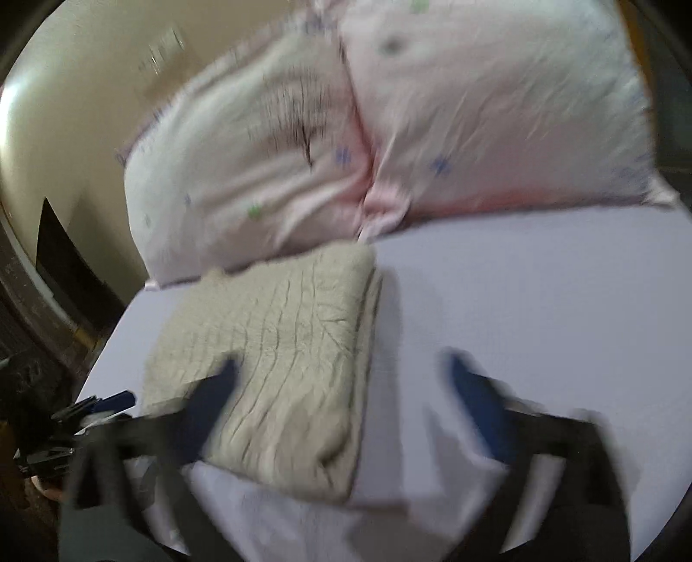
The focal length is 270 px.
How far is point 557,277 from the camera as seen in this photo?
0.176m

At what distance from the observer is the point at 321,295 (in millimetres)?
189

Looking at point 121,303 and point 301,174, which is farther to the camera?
point 121,303

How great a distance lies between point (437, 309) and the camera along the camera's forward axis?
20.9 cm

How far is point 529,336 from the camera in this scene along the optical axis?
0.515 ft

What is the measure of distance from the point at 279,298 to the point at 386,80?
24.3 centimetres

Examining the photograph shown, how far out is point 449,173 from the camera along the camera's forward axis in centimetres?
24.5

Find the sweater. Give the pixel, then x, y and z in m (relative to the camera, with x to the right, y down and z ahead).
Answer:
(281, 353), at (-0.042, 0.048, 0.172)

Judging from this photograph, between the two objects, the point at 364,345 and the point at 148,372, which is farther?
the point at 148,372

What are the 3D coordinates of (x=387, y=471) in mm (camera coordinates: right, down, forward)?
(27, 118, 133)

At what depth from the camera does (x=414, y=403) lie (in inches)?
6.32

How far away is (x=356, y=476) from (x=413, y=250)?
219 millimetres

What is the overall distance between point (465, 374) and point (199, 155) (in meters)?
0.369

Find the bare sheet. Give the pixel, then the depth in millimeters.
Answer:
(519, 294), 184 millimeters

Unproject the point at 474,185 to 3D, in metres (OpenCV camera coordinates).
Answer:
(0.141, -0.104, 0.247)

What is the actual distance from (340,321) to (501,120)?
0.237 m

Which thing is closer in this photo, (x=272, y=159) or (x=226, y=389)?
(x=226, y=389)

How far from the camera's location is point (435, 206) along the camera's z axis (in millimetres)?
283

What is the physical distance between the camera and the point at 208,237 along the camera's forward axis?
0.344 meters
